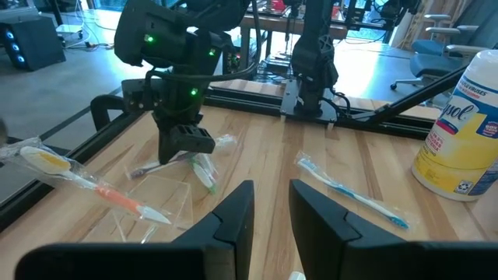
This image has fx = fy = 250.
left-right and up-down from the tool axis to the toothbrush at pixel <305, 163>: Right by 3 inches, down by 5 inches.
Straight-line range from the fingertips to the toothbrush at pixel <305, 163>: 14 inches.
